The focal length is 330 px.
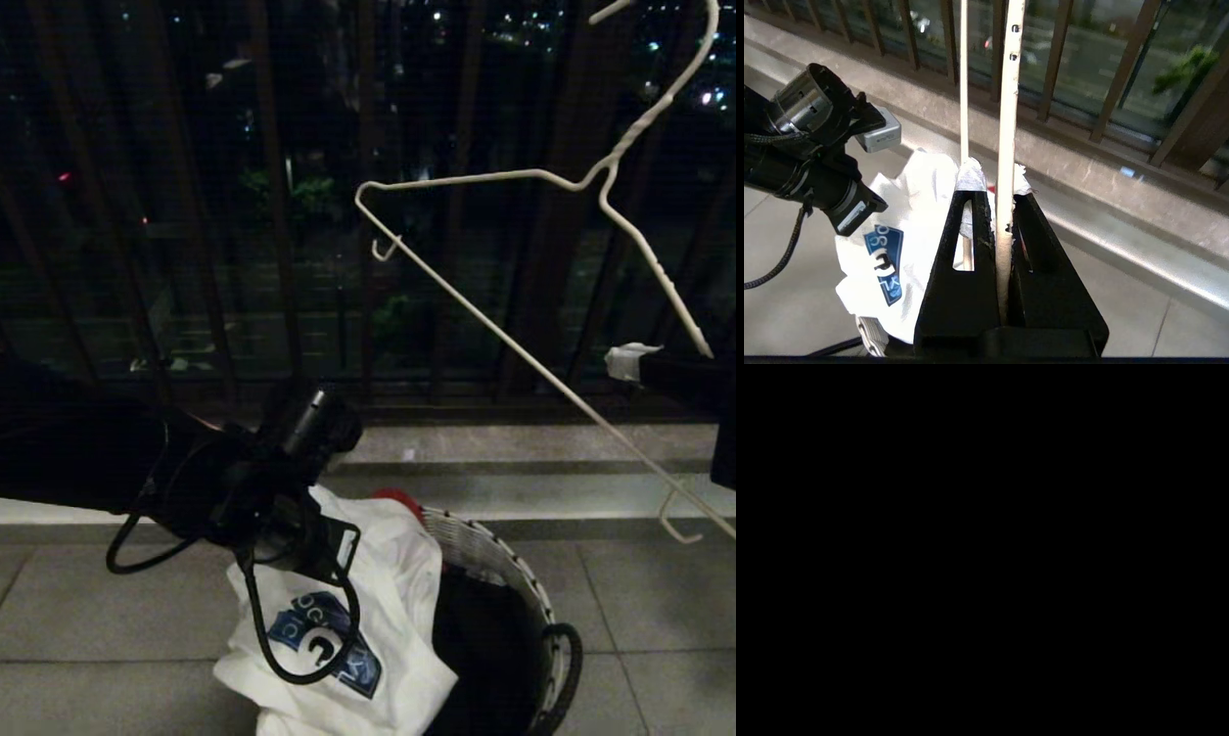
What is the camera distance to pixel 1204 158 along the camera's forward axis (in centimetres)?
66.7

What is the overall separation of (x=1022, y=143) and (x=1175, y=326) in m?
0.57

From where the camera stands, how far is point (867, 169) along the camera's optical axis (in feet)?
3.65

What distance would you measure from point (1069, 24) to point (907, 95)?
1.557 feet

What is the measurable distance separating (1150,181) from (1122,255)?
0.22 metres

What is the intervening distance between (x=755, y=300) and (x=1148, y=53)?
43.35 inches

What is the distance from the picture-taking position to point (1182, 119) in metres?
0.61

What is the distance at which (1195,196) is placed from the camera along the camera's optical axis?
2.249ft

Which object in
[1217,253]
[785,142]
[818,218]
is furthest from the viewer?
[818,218]

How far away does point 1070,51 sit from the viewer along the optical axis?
0.65 meters

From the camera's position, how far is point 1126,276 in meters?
0.89

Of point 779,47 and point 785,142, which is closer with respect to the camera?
point 785,142

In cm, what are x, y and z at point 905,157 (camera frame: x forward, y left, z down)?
(112.4, 28.2, -8.5)

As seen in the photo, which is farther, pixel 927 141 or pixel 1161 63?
pixel 927 141

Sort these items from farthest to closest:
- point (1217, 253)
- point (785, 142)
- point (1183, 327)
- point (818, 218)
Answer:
point (818, 218) → point (1183, 327) → point (1217, 253) → point (785, 142)

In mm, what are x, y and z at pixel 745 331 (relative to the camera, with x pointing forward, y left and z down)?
(814, 635, 393)

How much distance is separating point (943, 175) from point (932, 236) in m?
0.12

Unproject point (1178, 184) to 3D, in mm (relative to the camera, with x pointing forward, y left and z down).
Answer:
(690, -384, 6)

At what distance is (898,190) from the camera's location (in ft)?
1.81

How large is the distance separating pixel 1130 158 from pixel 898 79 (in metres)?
0.65

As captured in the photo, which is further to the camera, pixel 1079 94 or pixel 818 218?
pixel 818 218

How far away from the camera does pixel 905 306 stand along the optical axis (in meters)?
0.47

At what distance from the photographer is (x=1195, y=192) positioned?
26.79 inches
